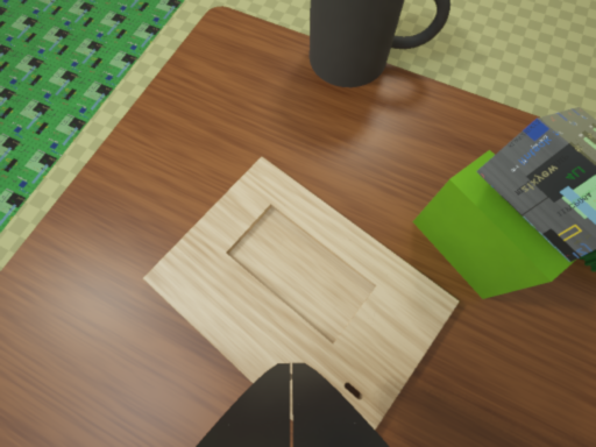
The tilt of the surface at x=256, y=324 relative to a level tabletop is 0°.
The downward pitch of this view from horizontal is 70°.
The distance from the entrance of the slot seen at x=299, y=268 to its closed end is 0.006 m.
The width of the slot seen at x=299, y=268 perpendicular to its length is 0.048 m.
